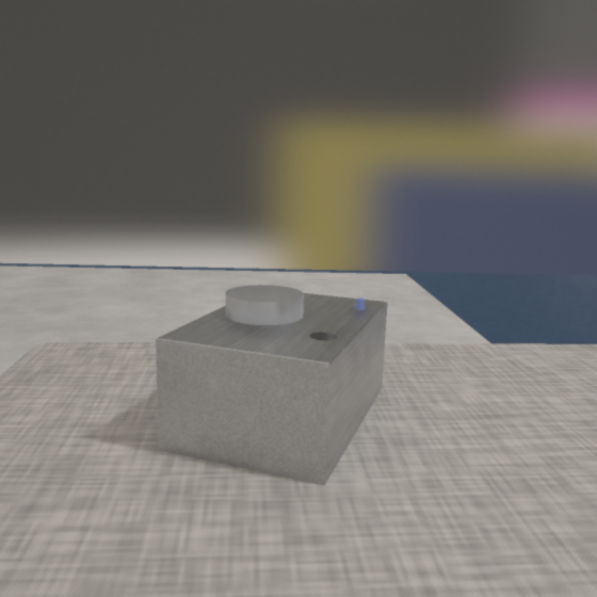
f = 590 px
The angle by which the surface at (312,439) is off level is 90°.
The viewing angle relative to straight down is 77°.
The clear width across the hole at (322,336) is 1.4 cm.
